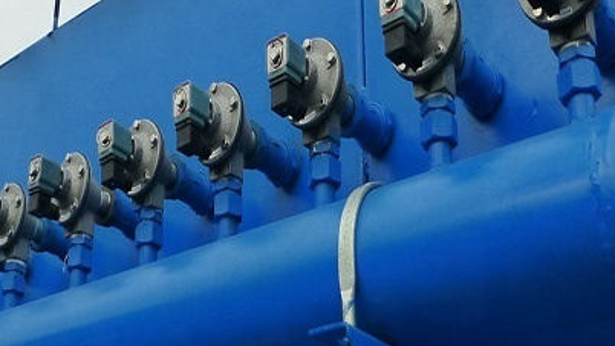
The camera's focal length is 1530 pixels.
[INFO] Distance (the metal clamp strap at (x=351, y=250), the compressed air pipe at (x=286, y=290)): 0.4 ft
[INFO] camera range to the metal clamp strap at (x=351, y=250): 6.6 ft
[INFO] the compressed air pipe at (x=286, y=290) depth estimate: 6.8 ft
